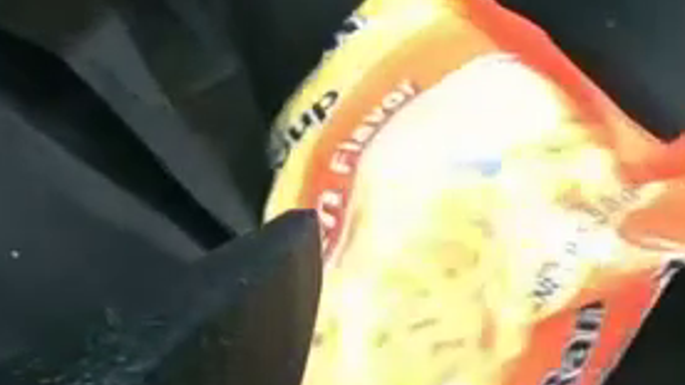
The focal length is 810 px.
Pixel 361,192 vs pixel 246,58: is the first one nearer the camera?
yes
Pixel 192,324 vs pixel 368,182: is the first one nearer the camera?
yes
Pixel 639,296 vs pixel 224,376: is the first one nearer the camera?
no
